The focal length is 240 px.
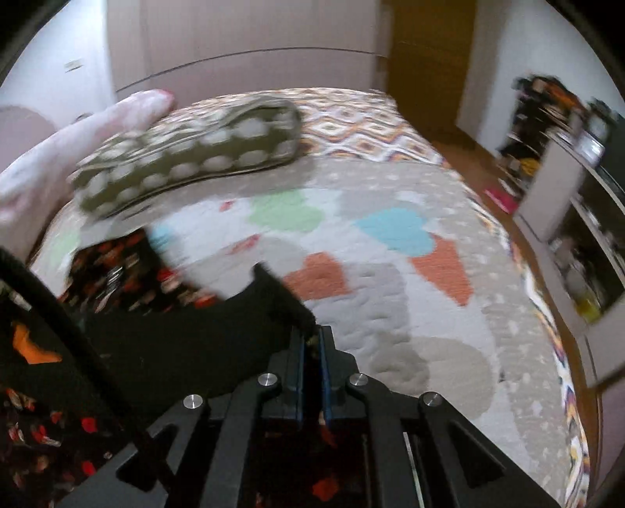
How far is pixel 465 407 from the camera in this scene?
14.4cm

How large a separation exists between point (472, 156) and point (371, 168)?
2.240 meters

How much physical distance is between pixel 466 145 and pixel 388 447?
9.407 feet

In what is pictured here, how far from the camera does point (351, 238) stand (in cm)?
26.4

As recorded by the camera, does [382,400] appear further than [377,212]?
No

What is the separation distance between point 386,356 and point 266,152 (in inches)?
12.13

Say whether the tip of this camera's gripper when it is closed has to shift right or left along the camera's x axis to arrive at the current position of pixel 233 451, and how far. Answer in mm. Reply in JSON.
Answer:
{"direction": "left", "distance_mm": 20}

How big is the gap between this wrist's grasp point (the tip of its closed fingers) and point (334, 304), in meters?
0.086

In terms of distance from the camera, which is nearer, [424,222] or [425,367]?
[425,367]

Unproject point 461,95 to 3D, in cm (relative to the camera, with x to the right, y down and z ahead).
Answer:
(176.7, -199.6, 179.1)

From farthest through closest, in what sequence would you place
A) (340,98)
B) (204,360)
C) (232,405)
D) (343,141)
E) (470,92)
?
1. (470,92)
2. (340,98)
3. (343,141)
4. (204,360)
5. (232,405)

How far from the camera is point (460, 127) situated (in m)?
2.099

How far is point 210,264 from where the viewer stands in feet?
0.792

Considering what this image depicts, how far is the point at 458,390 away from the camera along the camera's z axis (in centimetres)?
15.5

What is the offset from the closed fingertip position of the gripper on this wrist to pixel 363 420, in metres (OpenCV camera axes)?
(0.016, 0.010, -0.067)

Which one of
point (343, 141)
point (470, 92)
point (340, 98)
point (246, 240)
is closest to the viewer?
point (246, 240)

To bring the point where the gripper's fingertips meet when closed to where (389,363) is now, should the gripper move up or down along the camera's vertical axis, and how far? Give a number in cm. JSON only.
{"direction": "down", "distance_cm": 4.0}

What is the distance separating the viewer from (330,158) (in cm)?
39.0

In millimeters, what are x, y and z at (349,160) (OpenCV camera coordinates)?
(72, -194, 392)

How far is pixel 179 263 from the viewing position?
244mm

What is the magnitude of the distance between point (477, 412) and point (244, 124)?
16.82 inches

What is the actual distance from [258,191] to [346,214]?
0.423 feet

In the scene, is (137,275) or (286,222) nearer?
(137,275)

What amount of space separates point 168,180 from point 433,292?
1.265ft

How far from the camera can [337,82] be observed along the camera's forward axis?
140.4 cm

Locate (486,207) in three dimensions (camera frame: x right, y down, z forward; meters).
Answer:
(0.318, -0.110, 0.333)

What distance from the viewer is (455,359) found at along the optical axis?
17.2 cm
